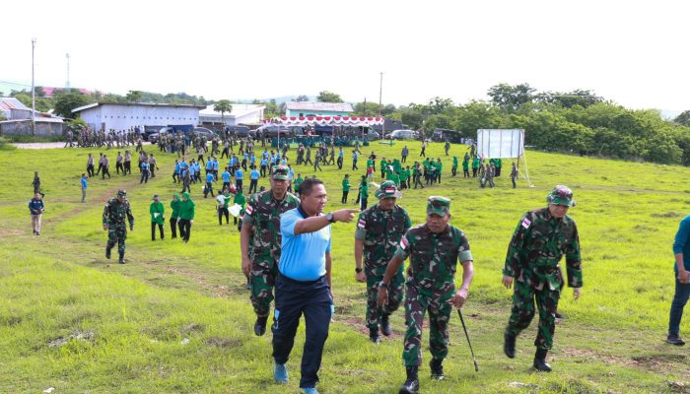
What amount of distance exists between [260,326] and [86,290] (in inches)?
162

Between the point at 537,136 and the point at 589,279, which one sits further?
the point at 537,136

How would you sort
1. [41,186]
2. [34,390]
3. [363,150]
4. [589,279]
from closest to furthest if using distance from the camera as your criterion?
1. [34,390]
2. [589,279]
3. [41,186]
4. [363,150]

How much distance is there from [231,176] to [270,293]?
2993 centimetres

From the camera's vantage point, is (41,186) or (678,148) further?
(678,148)

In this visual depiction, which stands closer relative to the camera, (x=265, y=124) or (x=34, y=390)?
(x=34, y=390)

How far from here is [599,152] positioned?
6450cm

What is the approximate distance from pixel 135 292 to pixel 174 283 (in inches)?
111

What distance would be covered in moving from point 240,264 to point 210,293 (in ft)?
10.2

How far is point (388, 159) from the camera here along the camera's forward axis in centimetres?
4675

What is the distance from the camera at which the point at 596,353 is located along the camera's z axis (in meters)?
7.67

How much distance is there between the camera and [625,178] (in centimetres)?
4188

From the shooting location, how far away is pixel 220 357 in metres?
6.94

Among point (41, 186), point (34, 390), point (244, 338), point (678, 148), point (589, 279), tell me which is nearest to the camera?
point (34, 390)

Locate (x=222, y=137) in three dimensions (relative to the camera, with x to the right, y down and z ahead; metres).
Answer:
(-11.65, -5.66, 56.00)

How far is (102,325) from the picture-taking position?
7.91 meters

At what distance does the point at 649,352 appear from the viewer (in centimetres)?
770

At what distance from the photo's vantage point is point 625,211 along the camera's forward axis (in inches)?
1039

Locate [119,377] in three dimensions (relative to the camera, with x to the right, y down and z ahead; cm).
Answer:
(-246, 198, 645)

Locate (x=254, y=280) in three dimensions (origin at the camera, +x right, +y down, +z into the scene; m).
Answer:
(-1.14, 1.05, 7.45)

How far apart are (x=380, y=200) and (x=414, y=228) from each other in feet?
5.32

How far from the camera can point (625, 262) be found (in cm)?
1455

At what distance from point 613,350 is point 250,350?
4.75 meters
